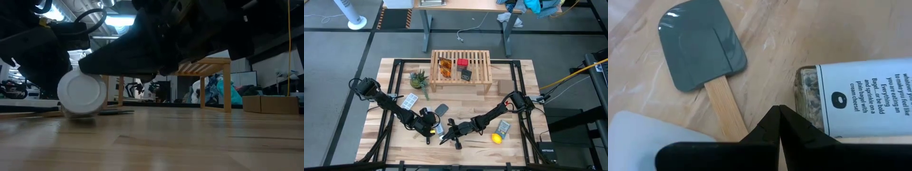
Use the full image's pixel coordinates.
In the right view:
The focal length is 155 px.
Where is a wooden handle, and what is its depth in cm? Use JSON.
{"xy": [725, 108], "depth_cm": 12.5}
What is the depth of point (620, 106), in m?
0.13
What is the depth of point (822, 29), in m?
0.16
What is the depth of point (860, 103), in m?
0.09
